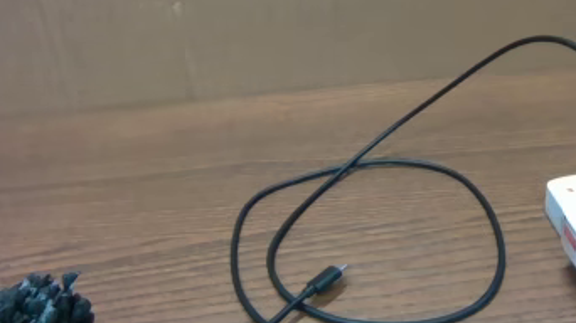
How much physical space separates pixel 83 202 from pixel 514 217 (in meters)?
0.356

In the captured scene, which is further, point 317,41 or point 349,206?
point 317,41

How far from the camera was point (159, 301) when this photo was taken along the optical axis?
1.233ft

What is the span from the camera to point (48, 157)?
579 millimetres

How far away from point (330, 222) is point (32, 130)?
0.399 m

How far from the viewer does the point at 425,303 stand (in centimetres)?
33.7

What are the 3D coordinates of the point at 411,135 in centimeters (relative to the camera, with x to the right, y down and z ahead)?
(11.9, -2.5, 51.7)

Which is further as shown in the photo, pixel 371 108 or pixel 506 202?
pixel 371 108

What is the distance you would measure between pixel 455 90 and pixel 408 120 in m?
0.104

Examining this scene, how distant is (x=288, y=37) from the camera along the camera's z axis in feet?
2.008

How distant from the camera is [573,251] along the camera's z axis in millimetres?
309

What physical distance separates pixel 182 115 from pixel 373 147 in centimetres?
23.8

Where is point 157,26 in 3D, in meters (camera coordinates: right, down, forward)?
(-0.146, -0.153, 0.618)

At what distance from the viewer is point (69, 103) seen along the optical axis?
0.677 m

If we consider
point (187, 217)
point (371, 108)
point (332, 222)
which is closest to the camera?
point (332, 222)

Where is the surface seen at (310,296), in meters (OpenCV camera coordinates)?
(0.015, 0.085, 0.357)

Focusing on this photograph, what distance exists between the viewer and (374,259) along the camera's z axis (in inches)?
14.86

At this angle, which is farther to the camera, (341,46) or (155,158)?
(341,46)

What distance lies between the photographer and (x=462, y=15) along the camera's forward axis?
583 mm

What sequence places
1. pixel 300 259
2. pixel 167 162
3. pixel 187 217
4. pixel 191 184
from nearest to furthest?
pixel 300 259
pixel 187 217
pixel 191 184
pixel 167 162

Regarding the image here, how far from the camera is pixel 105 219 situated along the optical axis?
18.36 inches

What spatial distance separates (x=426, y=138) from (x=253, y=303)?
0.239m

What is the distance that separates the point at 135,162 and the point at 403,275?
29.7cm
